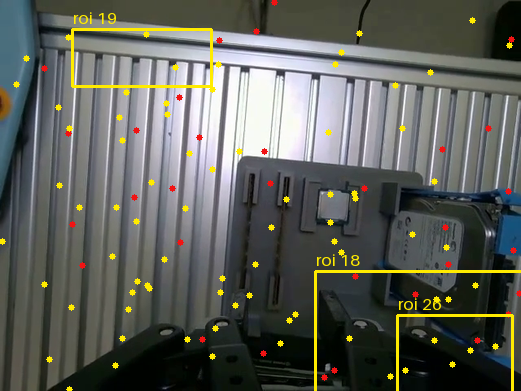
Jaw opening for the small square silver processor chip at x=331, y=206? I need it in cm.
3.3 cm.
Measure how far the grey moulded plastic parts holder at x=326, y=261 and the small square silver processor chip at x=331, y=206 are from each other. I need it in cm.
6.2 cm.
